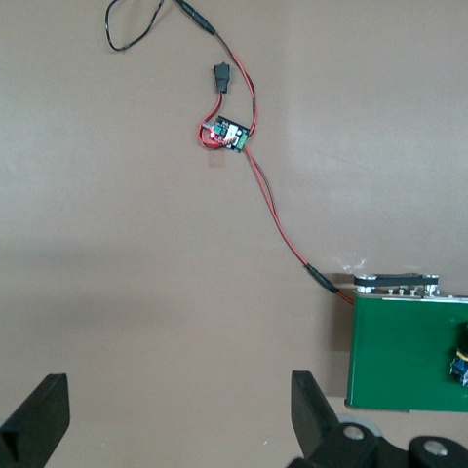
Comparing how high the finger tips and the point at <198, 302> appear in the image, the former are lower.
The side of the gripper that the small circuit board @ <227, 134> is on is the right.
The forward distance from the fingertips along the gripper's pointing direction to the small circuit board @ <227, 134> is 37.8 centimeters.
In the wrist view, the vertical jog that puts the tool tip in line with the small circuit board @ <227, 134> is 17.5 centimeters up.
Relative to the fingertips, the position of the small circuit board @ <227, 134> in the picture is higher.
